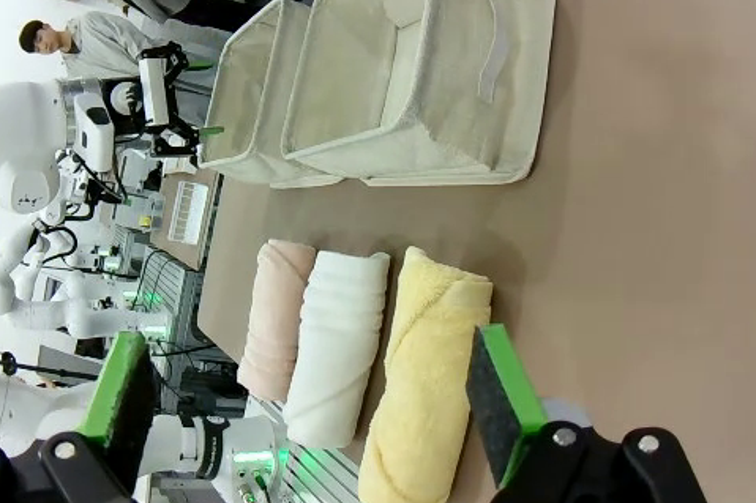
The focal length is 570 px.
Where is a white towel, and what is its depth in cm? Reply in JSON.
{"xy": [346, 289], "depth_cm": 57.3}
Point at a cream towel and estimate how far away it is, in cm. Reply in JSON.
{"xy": [283, 262], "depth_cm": 72.8}
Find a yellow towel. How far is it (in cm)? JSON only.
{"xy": [420, 420], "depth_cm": 42.2}
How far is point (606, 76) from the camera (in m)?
0.400
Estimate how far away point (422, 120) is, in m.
0.409
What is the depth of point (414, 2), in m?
0.634
